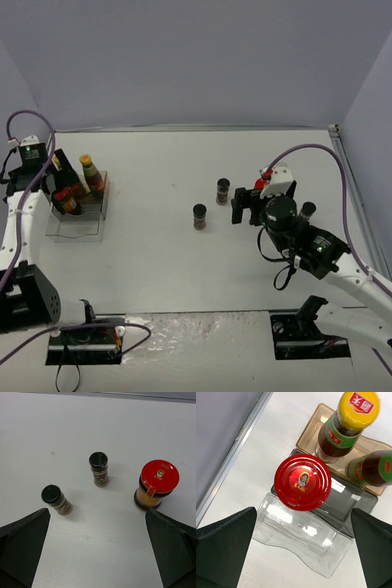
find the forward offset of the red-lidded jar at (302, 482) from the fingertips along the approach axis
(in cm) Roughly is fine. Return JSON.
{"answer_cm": 4}
